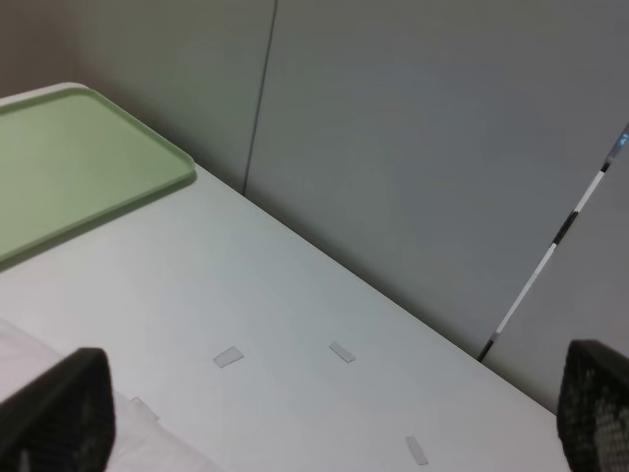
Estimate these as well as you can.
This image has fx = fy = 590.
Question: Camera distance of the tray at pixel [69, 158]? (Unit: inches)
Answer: 28.3 inches

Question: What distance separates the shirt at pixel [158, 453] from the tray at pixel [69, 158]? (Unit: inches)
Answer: 15.5 inches

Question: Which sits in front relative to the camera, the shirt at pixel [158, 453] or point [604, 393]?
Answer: point [604, 393]

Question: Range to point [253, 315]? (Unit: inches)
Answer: 25.0 inches

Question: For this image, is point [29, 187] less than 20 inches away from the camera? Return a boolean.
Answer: false

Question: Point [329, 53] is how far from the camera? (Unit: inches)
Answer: 24.8 inches

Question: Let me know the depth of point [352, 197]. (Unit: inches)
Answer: 27.7 inches

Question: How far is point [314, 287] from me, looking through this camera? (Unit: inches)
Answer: 27.4 inches

